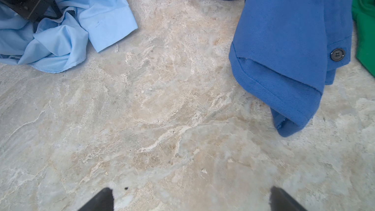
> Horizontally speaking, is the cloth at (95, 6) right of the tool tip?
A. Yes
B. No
B
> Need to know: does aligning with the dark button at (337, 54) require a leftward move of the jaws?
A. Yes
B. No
B
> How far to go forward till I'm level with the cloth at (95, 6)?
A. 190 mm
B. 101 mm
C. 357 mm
C
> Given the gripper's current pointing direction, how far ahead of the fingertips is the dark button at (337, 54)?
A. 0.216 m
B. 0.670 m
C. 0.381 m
A
